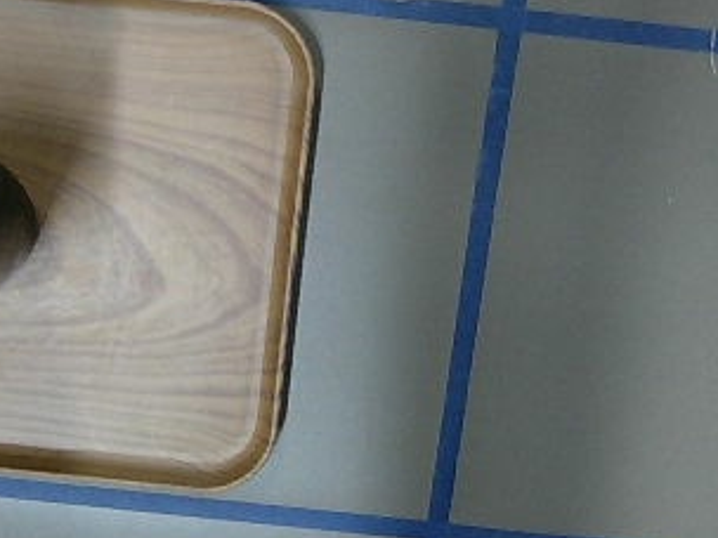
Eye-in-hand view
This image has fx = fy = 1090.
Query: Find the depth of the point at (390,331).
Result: Roughly 19.7 inches.
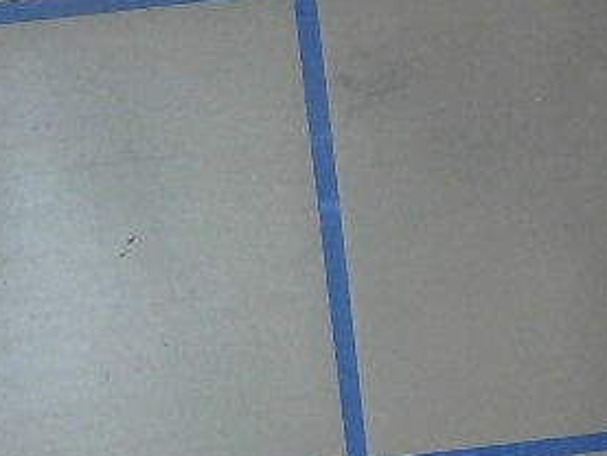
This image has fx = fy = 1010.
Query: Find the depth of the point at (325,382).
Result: Roughly 19.4 inches.
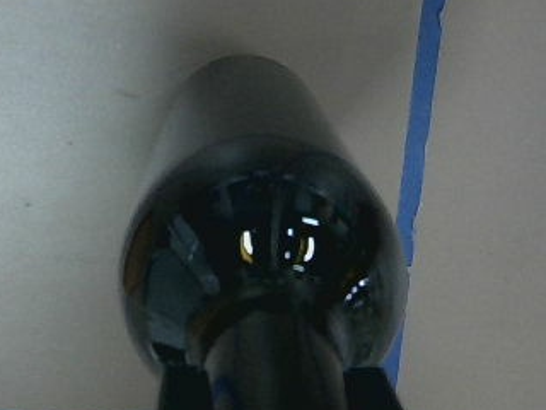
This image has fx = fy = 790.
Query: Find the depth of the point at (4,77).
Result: Roughly 13.3 inches.
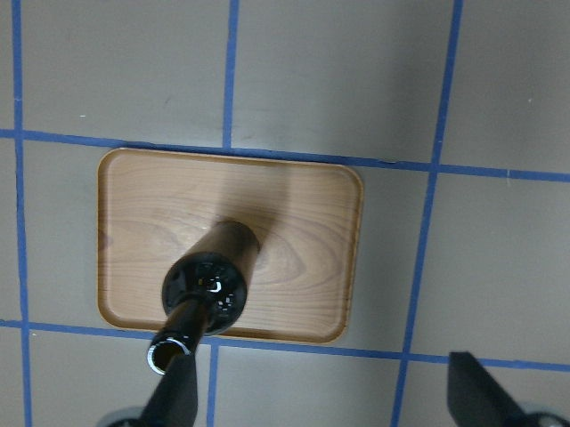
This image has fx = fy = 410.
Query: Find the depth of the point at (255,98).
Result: Roughly 18.5 inches.
